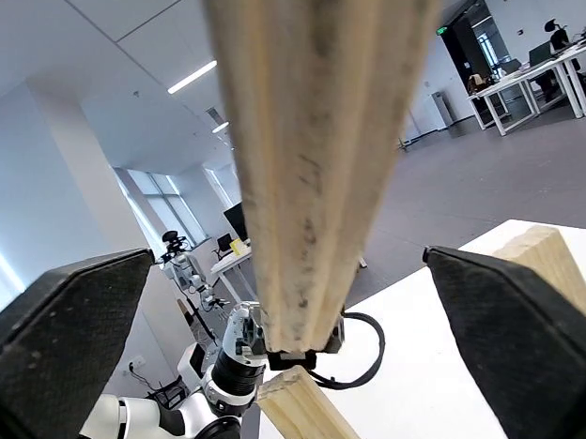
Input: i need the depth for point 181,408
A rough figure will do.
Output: 0.33 metres.
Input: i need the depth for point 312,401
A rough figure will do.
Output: 0.18 metres.
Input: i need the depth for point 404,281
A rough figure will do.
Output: 0.70 metres.
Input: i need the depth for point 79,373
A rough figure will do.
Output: 0.06 metres.
